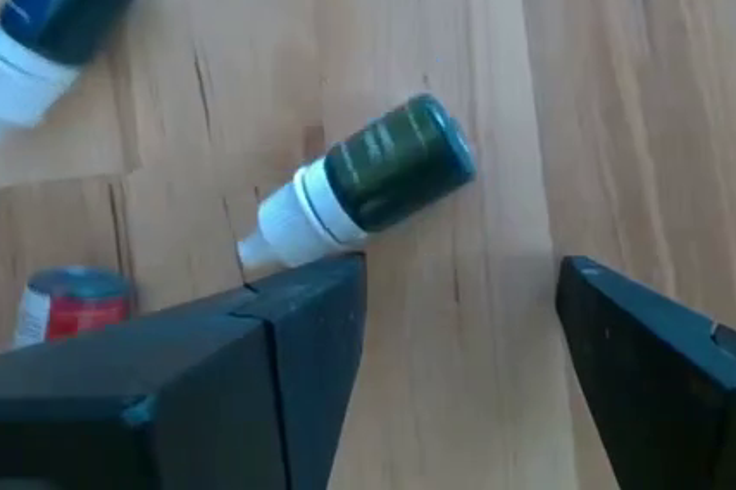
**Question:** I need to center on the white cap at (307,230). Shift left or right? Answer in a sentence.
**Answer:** From the hand's current position, the white cap at (307,230) is to the left.

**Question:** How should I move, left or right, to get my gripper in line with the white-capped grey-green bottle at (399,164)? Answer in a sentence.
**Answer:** With respect to the fingers, the white-capped grey-green bottle at (399,164) is located on the left.

